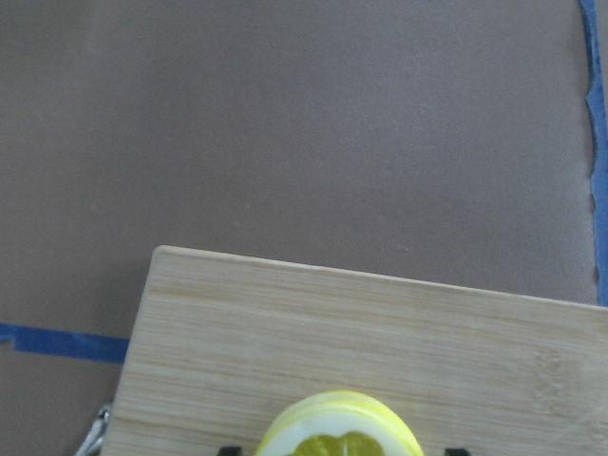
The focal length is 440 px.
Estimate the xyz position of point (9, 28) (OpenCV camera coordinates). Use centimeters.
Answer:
(-15.6, -10.4, 23.0)

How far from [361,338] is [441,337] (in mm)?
30

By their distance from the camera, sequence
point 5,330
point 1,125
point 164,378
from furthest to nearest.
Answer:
point 1,125 → point 5,330 → point 164,378

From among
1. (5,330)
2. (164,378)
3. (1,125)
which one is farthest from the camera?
(1,125)

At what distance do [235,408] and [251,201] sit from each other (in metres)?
0.09

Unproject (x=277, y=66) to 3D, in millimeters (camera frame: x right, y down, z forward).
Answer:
(-14, -82, 223)

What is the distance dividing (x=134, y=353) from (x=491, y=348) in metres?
0.14

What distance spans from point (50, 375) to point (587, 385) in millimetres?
210

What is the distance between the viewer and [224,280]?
17.3 centimetres

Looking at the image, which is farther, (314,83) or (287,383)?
(314,83)

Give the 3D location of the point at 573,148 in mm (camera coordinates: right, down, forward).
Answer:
(128, -37, 209)

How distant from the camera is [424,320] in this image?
0.17m

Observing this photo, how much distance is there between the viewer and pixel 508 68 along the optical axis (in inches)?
8.75

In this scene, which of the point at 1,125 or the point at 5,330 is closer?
the point at 5,330

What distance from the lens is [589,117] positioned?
214 millimetres

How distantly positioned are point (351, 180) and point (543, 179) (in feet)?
0.29

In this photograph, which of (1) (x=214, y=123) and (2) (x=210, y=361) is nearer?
(2) (x=210, y=361)

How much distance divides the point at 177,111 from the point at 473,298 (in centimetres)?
16.0

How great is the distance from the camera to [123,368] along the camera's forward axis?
0.539 feet

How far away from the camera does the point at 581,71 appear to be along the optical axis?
0.728 ft

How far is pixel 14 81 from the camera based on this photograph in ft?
0.72

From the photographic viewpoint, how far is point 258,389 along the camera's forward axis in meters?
0.16

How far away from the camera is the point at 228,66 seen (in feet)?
0.73
